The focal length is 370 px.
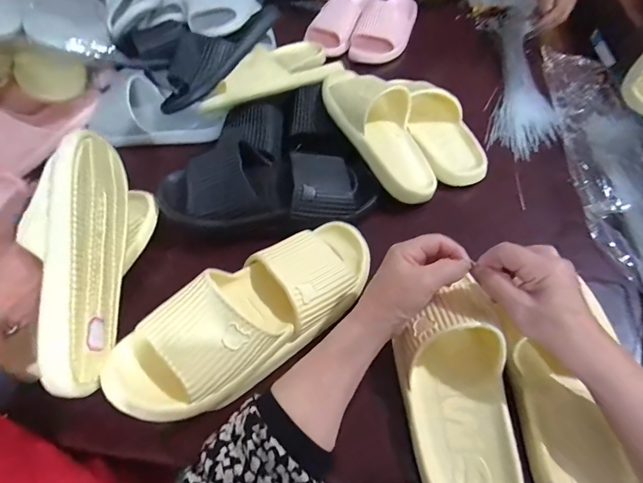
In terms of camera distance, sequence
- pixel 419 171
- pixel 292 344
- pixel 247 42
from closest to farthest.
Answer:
pixel 292 344, pixel 419 171, pixel 247 42

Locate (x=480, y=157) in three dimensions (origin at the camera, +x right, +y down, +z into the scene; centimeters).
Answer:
(23.7, -12.6, 55.3)

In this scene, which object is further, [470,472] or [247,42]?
[247,42]

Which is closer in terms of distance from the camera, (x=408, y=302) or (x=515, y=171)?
(x=408, y=302)

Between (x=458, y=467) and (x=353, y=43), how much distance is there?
76.2cm

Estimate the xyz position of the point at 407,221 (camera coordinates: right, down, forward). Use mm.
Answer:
(130, -31, 560)

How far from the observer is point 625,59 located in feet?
2.185

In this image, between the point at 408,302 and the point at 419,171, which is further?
the point at 419,171

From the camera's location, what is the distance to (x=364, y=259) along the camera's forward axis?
461mm

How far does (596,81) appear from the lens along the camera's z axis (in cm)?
60.2

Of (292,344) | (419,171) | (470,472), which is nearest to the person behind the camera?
(470,472)

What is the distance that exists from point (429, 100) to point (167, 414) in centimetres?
57.4

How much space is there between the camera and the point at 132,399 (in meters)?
0.325

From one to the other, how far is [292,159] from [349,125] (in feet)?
0.335

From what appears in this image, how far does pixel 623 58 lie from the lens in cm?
67.5

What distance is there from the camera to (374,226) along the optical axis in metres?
0.564

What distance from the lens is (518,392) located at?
0.355 metres

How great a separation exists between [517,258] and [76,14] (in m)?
0.823

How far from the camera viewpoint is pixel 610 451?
31.5 cm

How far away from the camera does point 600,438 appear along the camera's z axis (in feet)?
1.057

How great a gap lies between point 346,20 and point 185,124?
0.410 m

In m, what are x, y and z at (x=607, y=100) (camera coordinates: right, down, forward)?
(0.443, -0.219, 0.574)
